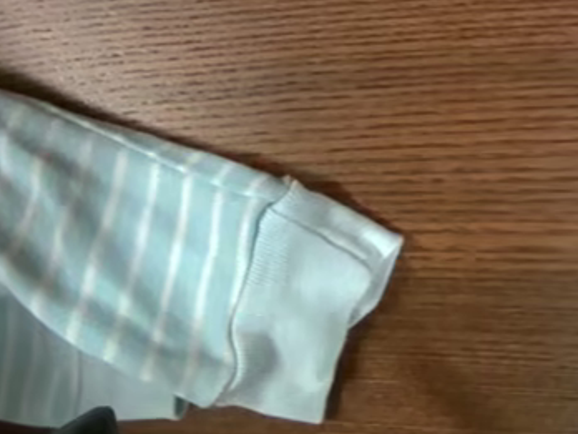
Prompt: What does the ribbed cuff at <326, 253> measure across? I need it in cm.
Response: 3.3 cm

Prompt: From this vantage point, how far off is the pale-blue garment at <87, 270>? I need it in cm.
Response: 16.7 cm

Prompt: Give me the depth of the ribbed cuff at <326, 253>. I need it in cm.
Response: 15.6 cm

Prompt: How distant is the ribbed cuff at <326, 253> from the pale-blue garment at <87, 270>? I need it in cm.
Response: 7.6 cm

